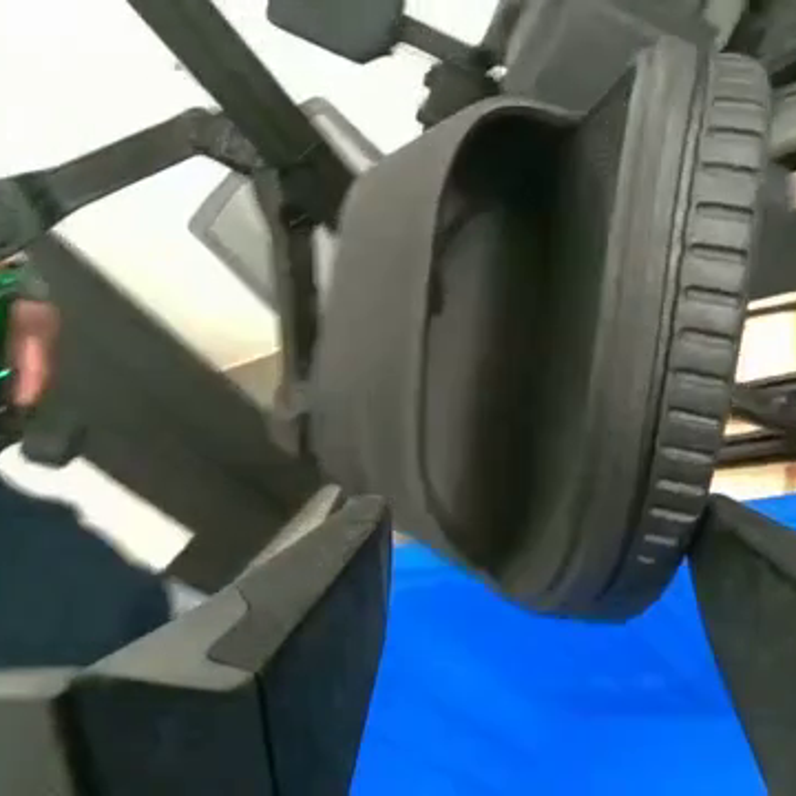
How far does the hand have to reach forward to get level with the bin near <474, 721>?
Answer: Looks like 22.1 centimetres.
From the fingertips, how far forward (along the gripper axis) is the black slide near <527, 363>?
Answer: 1.8 centimetres along the approach axis.
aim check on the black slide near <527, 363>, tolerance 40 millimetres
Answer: yes
